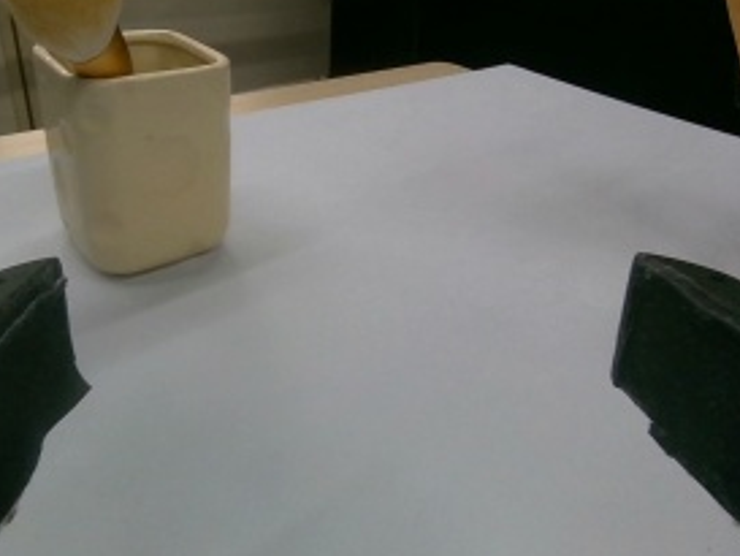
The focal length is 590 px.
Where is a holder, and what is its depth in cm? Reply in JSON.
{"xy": [139, 126], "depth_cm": 27.1}
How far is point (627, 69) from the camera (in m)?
1.10
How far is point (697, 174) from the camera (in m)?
0.47
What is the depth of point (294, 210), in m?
0.39
